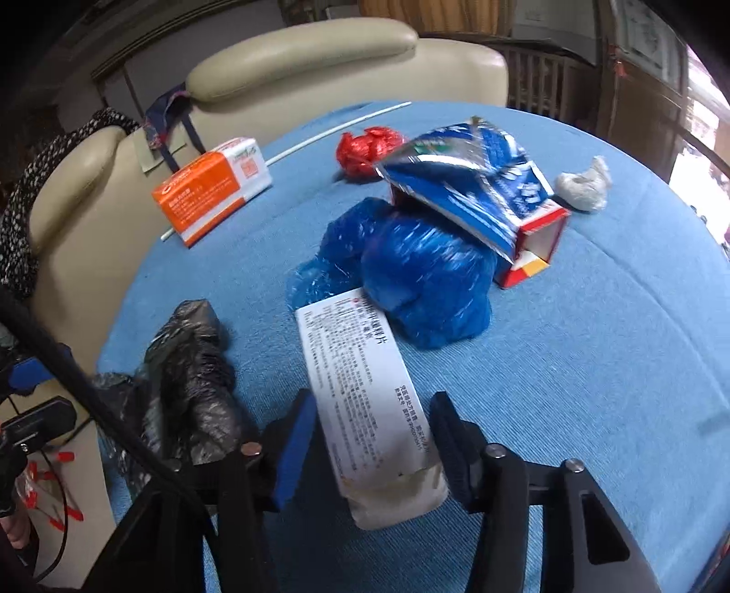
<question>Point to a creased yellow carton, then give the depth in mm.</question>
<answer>There isn't a creased yellow carton in this view.</answer>
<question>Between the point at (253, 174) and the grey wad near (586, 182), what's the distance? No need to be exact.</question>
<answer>Approx. 353 mm</answer>
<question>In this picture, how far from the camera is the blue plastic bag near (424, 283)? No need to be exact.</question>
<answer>Approx. 122 mm</answer>
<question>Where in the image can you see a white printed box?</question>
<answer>(365, 378)</answer>
